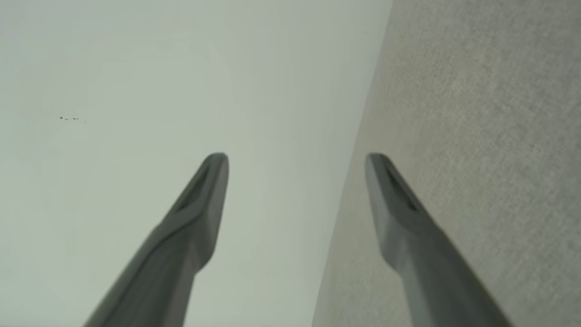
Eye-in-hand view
Measure the straight-line distance from the surface at 203,119 to the surface at 391,245. Tell me briefly.
Approximately 63.2 cm.
How far does the surface at 391,245 lie from the point of view of this shot? Tell me briefly.
It's roughly 8.4 cm from the lens.
Camera-to-surface at 203,119 range? Tell me briefly.
Roughly 67.7 cm.
Determine the distance from the surface at 316,34 to the surface at 21,164. Tell me briefly.
65.8 cm
Let me know the depth of the surface at 366,289. Tell me briefly.
Roughly 36.5 cm from the viewpoint.
Going by depth from the camera, is the surface at 258,309 the nearer one relative to the surface at 316,34?
Nope.
